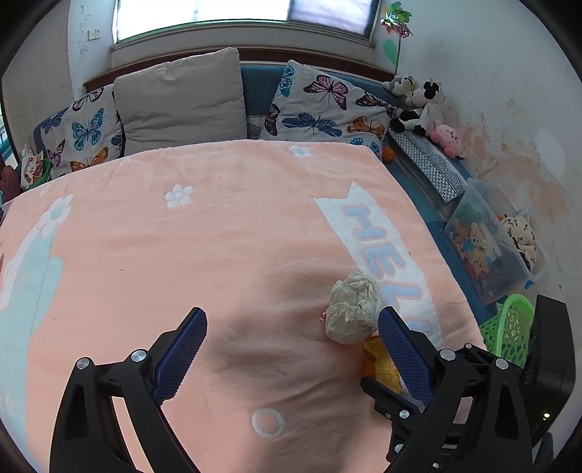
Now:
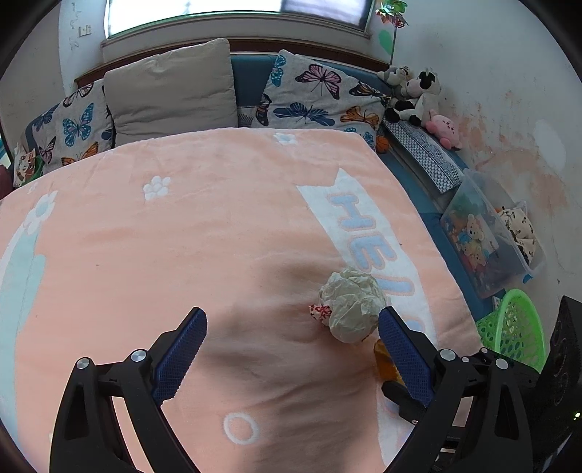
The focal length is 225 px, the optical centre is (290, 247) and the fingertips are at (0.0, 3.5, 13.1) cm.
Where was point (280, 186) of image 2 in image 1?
[299, 198]
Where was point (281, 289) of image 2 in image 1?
[303, 293]
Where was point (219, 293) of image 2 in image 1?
[245, 298]
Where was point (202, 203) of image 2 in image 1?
[225, 213]
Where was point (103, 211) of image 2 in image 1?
[125, 217]
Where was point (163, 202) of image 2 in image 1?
[186, 210]
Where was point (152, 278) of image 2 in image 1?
[178, 284]
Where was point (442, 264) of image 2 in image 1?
[447, 271]
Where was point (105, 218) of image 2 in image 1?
[127, 224]
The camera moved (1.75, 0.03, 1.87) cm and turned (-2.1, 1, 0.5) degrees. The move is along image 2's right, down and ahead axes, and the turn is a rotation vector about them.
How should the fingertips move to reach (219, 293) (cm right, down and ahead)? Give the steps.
Match in image 1: (245, 298)
Lens distortion: too large to triangulate
Depth ≈ 18.2 cm
Right of the camera ≈ -6.1 cm
Down from the camera ≈ 3.9 cm
From the fingertips = (right, down, depth) - fingertips = (-6.1, 3.9, 18.2) - (0.0, 3.5, 13.1) = (-6.1, 0.4, 5.1) cm
Between the fingers? no
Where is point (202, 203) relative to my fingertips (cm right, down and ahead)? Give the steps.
Match in image 1: (225, 213)
Lens distortion: too large to triangulate
Depth ≈ 23.5 cm
Right of the camera ≈ -9.9 cm
Down from the camera ≈ -4.9 cm
From the fingertips = (right, down, depth) - fingertips = (-9.9, -4.9, 23.5) - (0.0, 3.5, 13.1) = (-9.9, -8.4, 10.4) cm
Between the fingers? no
